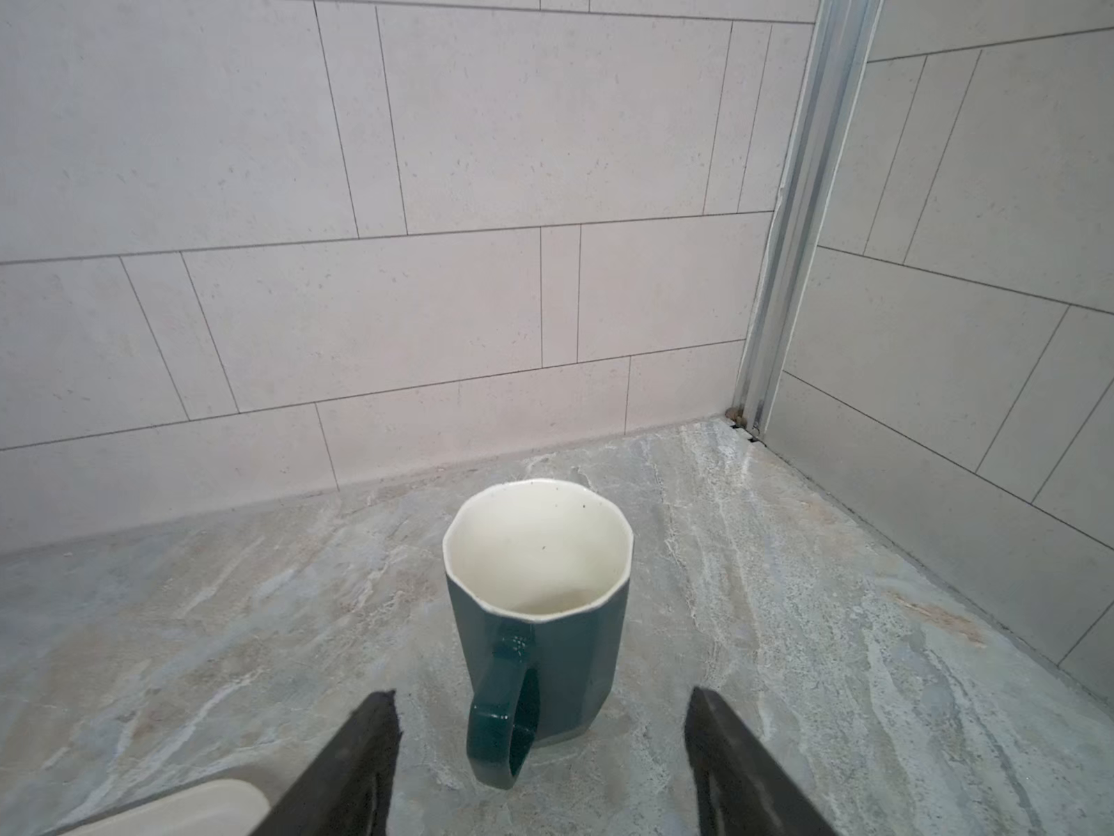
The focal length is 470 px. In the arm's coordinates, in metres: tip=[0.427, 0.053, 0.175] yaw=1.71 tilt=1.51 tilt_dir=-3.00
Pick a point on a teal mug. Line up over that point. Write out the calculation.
Teal mug: at (574, 652)
Where the gripper would land: below the image
Error right in the image ≈ 0.014 m
Error up in the image ≈ 0.068 m
Image right, in the arm's axes = (cos(yaw), sin(yaw)) = (cos(1.71), sin(1.71)) = (-0.139, 0.990)
Image up, in the arm's axes = (-sin(yaw), cos(yaw)) = (-0.990, -0.139)
Move = error right * image right + error up * image up = 0.014 * (-0.139, 0.990) + 0.068 * (-0.990, -0.139) = (-0.069, 0.004) m
Goal = tip + move = (0.427, 0.053) + (-0.069, 0.004) = (0.358, 0.057) m
Length of the move = sqrt((-0.069)^2 + 0.004^2) = 0.069 m
Lined up before moving (within 0.02 m)? 0.069 >= 0.02, so no
